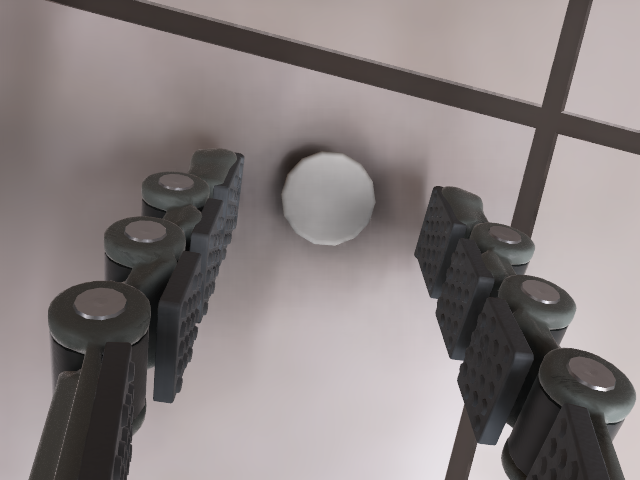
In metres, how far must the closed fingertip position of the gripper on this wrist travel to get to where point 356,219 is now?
0.026

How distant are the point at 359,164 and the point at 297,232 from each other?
2.7cm

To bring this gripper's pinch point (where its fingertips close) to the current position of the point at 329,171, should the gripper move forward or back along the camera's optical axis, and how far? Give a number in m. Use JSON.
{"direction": "forward", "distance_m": 0.023}

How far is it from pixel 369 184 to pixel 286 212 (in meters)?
0.026

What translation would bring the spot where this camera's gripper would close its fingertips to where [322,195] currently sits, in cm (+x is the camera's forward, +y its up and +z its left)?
(2.3, 1.2, 0.3)

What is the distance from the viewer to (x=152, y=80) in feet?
0.587

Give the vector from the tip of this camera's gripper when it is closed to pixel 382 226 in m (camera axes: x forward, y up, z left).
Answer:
(0.037, 0.003, -0.016)

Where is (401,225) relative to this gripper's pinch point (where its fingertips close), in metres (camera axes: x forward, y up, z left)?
(0.037, 0.004, -0.022)

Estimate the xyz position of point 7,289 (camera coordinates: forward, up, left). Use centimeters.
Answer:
(18.1, -1.5, 9.5)

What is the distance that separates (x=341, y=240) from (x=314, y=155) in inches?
1.02

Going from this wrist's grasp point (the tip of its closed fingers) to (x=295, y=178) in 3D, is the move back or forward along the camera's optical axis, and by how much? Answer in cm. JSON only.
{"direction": "forward", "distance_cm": 2.2}

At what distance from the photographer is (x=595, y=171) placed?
0.190 m

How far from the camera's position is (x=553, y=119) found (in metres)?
0.189

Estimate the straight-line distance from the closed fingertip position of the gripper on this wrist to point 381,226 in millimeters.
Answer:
40

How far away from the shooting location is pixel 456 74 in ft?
0.606

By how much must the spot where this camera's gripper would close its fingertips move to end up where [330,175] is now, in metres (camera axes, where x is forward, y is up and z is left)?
(0.023, 0.018, 0.000)

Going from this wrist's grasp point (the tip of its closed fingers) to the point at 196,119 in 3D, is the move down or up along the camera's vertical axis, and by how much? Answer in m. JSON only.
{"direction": "up", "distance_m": 0.036}

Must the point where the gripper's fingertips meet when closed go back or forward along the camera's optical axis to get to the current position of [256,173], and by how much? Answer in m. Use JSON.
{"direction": "forward", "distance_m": 0.033}

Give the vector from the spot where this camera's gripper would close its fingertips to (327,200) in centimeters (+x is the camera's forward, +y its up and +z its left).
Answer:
(2.3, 1.1, 0.1)

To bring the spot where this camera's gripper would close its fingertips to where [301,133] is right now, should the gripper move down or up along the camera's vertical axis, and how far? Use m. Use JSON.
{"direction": "up", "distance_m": 0.032}
